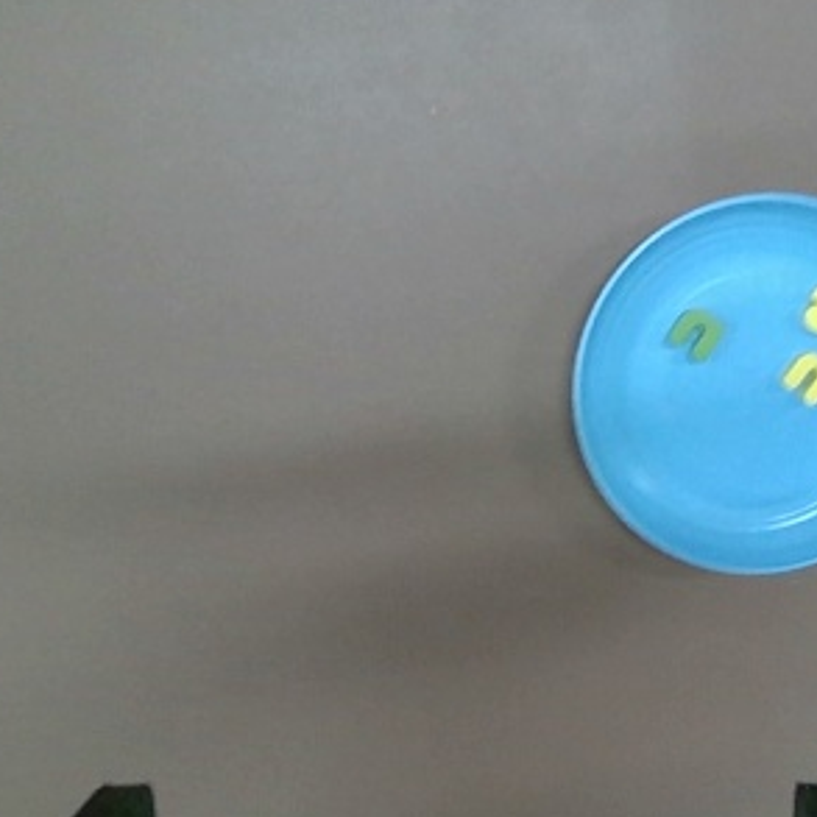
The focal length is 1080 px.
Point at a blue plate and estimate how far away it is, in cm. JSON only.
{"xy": [765, 361], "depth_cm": 57.2}
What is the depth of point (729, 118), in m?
0.56
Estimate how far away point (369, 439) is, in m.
0.57
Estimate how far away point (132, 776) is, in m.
0.59
